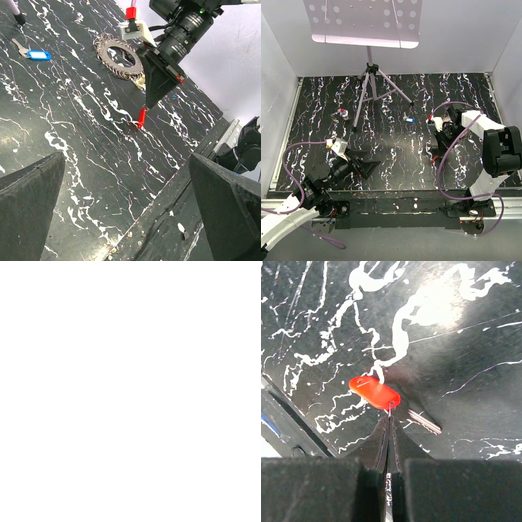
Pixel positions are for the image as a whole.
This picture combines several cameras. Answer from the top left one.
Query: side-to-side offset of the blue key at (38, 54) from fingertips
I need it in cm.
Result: left by 18.5 centimeters
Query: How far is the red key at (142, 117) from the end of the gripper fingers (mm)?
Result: 335 millimeters
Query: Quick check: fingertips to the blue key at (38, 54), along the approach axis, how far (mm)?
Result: 317 millimeters
